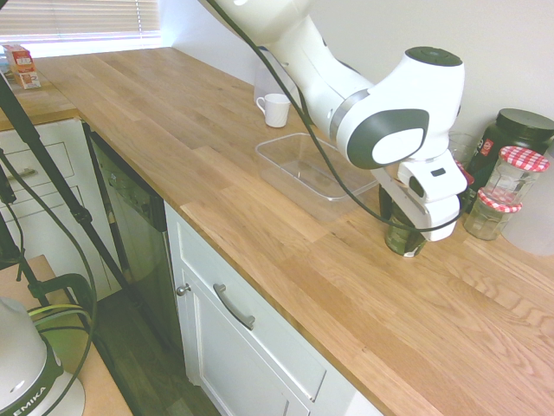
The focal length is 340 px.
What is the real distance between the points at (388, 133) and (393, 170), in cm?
13.0
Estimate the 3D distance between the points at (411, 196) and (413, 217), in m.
0.035
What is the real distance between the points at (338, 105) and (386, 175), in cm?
20.8
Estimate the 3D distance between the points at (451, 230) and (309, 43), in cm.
33.2
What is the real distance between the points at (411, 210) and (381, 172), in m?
0.099
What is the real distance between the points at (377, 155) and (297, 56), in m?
0.160
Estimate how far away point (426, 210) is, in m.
0.506
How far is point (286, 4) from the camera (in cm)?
27.0
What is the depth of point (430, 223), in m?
0.491
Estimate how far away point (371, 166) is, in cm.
43.2
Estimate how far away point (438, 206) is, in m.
0.474
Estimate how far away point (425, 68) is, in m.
0.392
